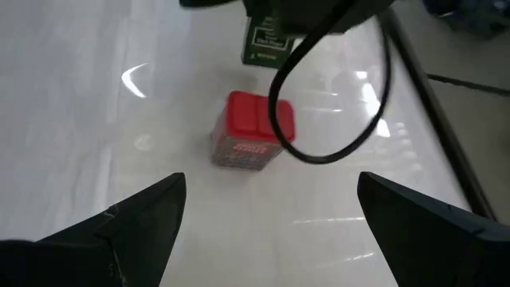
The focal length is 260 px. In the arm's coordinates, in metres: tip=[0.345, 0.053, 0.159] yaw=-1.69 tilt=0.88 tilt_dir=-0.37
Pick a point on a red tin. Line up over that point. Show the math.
Red tin: at (249, 129)
Spot straight below the gripper: (213, 238)
Offset right in the image: about 0.012 m
Offset up in the image: about 0.080 m
Image right, in the arm's axes = (cos(yaw), sin(yaw)) = (cos(-1.69), sin(-1.69)) = (-0.119, -0.993)
Image up, in the arm's axes = (-sin(yaw), cos(yaw)) = (0.993, -0.119)
Move = offset right * image right + offset up * image up = 0.012 * (-0.119, -0.993) + 0.080 * (0.993, -0.119) = (0.078, -0.021) m
Target = tip + move = (0.345, 0.053) + (0.078, -0.021) = (0.423, 0.032) m
Distance to move = sqrt(0.078^2 + (-0.021)^2) = 0.081 m
Lined up already (within 0.02 m)? 0.081 >= 0.02, so no
